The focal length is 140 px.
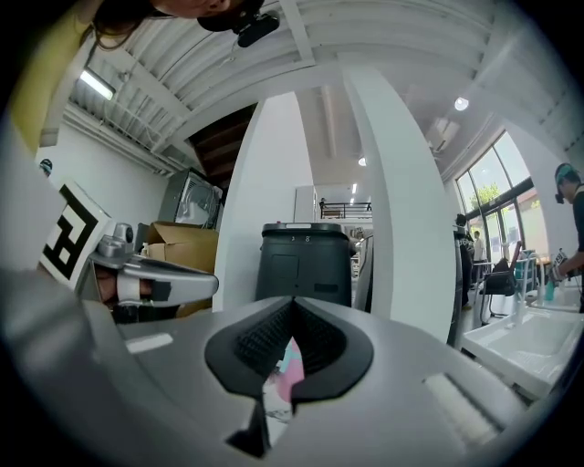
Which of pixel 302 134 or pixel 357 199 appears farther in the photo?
pixel 357 199

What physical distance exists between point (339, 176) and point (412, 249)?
19.212ft

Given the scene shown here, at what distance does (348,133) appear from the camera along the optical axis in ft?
12.79

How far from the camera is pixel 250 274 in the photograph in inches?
36.98

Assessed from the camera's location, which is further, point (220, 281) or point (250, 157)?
point (250, 157)

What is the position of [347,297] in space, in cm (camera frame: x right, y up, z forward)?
(27.8, -33.6, 63.7)

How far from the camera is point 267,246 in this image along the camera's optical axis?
773 mm

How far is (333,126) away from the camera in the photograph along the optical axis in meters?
3.75

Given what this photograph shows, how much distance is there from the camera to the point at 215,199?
62.78 inches

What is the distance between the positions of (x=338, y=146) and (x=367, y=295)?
5.32 m

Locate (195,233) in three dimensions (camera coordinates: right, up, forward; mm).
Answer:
(-701, -15, 880)

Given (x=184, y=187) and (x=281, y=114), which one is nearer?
(x=184, y=187)

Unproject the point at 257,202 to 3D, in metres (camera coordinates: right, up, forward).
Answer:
(-0.266, 0.229, 1.025)

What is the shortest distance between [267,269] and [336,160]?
565.1 centimetres

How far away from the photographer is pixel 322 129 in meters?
4.09

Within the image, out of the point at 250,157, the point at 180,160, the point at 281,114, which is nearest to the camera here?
the point at 250,157

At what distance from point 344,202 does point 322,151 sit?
7.342 feet

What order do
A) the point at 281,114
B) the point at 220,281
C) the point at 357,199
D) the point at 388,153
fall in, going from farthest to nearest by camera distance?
the point at 357,199 → the point at 281,114 → the point at 220,281 → the point at 388,153

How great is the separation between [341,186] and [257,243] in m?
5.48

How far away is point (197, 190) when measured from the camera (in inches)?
52.80

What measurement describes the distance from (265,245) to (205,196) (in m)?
1.21

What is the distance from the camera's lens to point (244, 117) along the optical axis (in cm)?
139.4

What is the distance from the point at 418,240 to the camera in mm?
295
